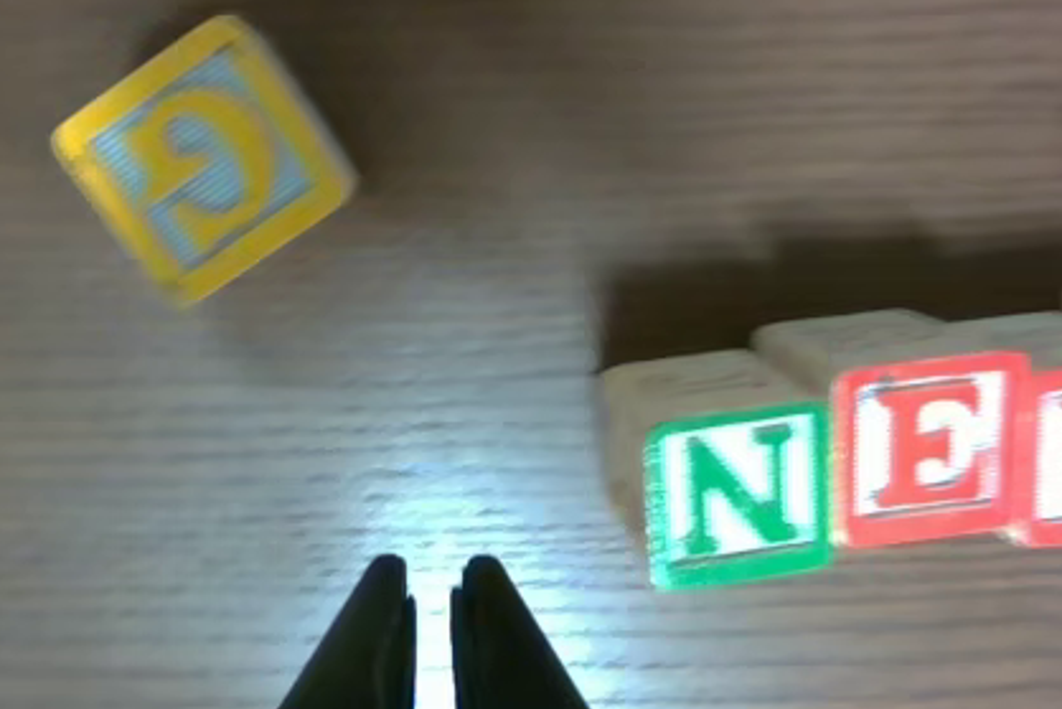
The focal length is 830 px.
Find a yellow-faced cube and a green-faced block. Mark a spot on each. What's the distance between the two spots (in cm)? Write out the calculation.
Yellow-faced cube: pixel (199, 153), depth ≈ 11.3 cm
Green-faced block: pixel (735, 463), depth ≈ 12.7 cm
Offset across the image ≈ 9.0 cm
Depth offset = 12.7 − 11.3 = 1.4 cm
Total distance = √(offset across the image² + depth offset²) = √(9.0² + 1.4²) = 9.1 cm
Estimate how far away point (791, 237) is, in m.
0.15
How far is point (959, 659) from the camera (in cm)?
17.1
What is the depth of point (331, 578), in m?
0.16
